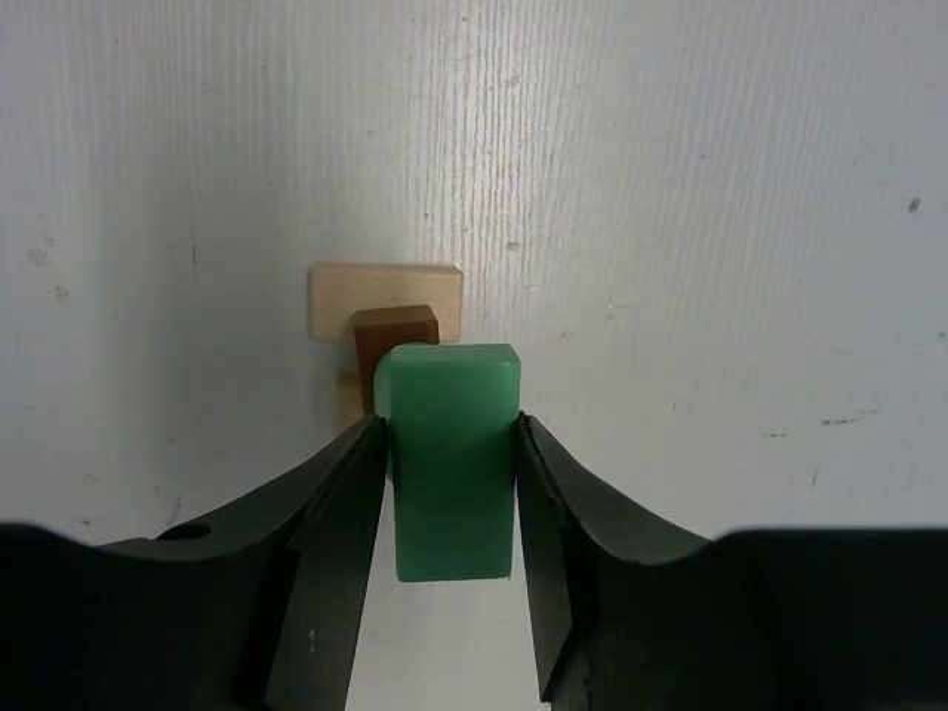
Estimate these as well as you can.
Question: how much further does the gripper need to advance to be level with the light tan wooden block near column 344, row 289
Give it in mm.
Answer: ~85 mm

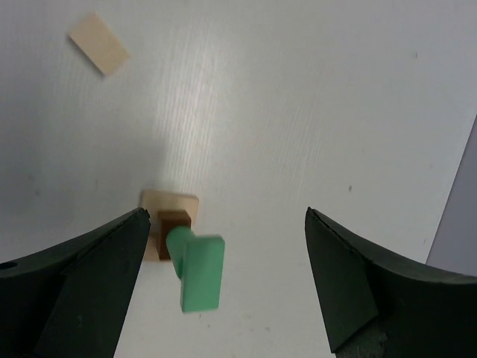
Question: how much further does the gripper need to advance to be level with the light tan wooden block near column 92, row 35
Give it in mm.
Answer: ~175 mm

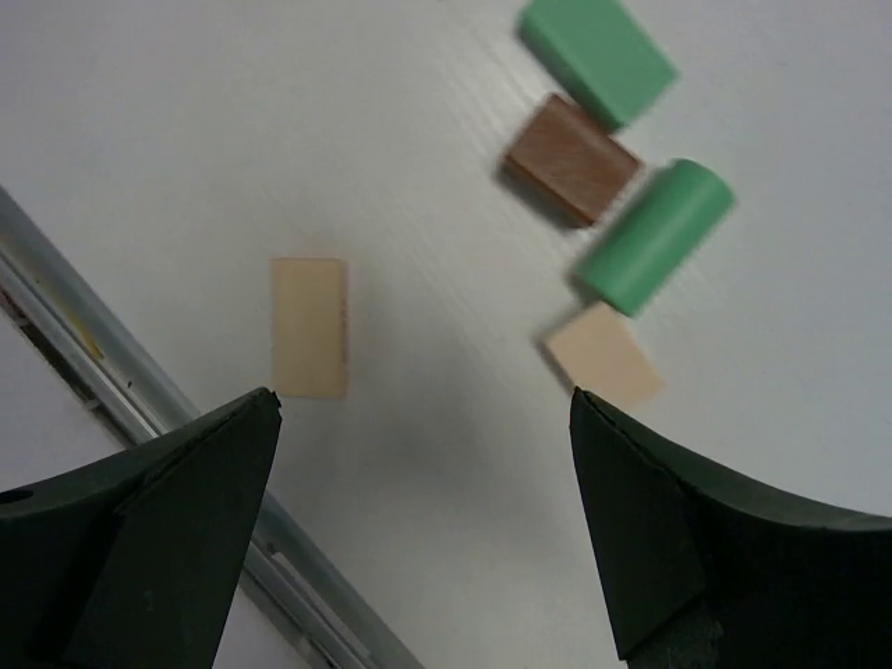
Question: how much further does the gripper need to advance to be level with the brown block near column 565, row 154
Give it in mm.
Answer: ~101 mm

